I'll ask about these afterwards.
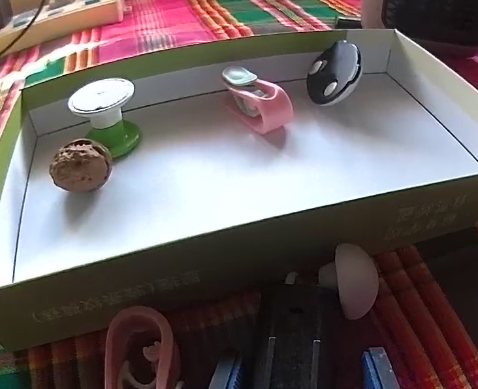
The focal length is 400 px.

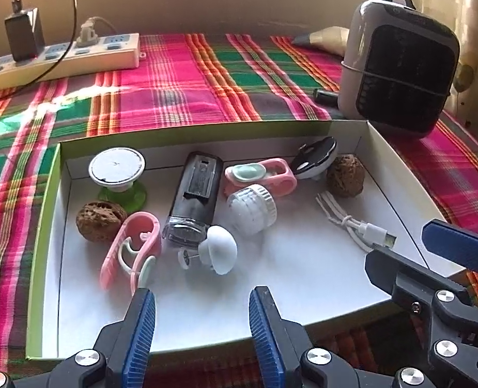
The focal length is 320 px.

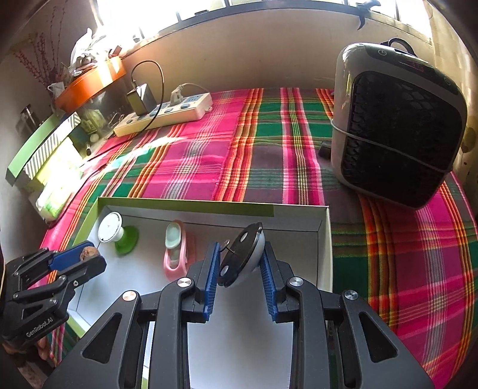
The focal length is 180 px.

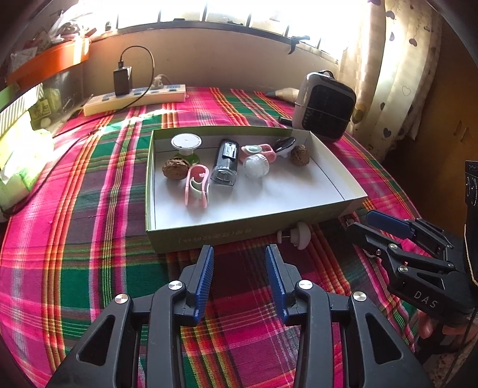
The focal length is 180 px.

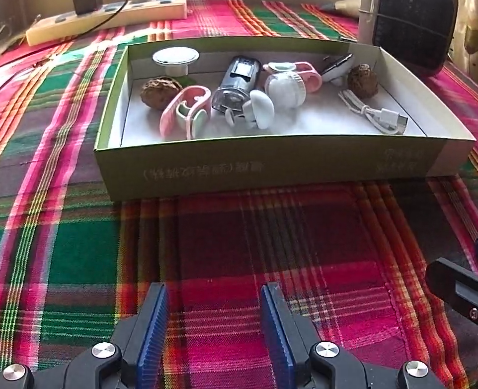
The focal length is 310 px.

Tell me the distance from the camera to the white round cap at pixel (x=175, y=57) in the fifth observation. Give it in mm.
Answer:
The distance from the camera to the white round cap at pixel (x=175, y=57) in the fifth observation is 208 millimetres.
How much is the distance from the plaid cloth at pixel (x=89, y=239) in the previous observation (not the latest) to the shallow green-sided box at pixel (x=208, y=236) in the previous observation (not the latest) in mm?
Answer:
The plaid cloth at pixel (x=89, y=239) in the previous observation (not the latest) and the shallow green-sided box at pixel (x=208, y=236) in the previous observation (not the latest) are 120 millimetres apart.
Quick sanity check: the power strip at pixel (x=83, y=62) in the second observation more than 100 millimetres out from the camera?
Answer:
yes
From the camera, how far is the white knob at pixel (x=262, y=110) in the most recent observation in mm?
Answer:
Measured from the camera, the white knob at pixel (x=262, y=110) in the most recent observation is 187 millimetres away.
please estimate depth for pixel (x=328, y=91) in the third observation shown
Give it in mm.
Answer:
From where the picture was taken, pixel (x=328, y=91) in the third observation shown is about 301 millimetres away.
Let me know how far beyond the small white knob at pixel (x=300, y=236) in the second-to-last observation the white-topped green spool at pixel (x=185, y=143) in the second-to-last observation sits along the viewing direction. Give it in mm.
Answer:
Subtracting the depth of the small white knob at pixel (x=300, y=236) in the second-to-last observation from that of the white-topped green spool at pixel (x=185, y=143) in the second-to-last observation gives 37 millimetres.
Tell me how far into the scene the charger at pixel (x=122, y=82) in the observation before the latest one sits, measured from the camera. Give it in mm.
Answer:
The picture puts the charger at pixel (x=122, y=82) in the observation before the latest one at a depth of 282 millimetres.
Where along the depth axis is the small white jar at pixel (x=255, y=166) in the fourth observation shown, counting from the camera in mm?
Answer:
Seen from the camera, the small white jar at pixel (x=255, y=166) in the fourth observation shown lies at a depth of 206 millimetres.
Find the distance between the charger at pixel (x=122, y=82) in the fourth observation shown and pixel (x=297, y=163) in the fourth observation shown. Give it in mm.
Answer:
The direct distance between the charger at pixel (x=122, y=82) in the fourth observation shown and pixel (x=297, y=163) in the fourth observation shown works out to 407 millimetres.
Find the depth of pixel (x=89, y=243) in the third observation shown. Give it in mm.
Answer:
The distance from the camera to pixel (x=89, y=243) in the third observation shown is 144 millimetres.
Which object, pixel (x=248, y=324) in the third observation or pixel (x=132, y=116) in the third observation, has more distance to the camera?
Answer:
Of pixel (x=248, y=324) in the third observation and pixel (x=132, y=116) in the third observation, the more remote from the camera is pixel (x=132, y=116) in the third observation.
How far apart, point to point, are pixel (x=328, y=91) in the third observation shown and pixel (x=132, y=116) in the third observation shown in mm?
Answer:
From pixel (x=328, y=91) in the third observation shown to pixel (x=132, y=116) in the third observation shown it is 464 millimetres.
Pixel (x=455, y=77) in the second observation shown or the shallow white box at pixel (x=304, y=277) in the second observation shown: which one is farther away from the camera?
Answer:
Out of pixel (x=455, y=77) in the second observation shown and the shallow white box at pixel (x=304, y=277) in the second observation shown, the one further from the camera is pixel (x=455, y=77) in the second observation shown.
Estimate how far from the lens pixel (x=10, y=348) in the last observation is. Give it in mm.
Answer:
Looking through the camera, pixel (x=10, y=348) in the last observation is about 98 millimetres away.
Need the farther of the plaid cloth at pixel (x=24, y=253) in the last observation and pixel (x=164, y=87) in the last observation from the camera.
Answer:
Ranking the plaid cloth at pixel (x=24, y=253) in the last observation and pixel (x=164, y=87) in the last observation by depth, the farther comes out as pixel (x=164, y=87) in the last observation.
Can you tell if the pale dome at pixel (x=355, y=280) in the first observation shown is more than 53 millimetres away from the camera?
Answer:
yes
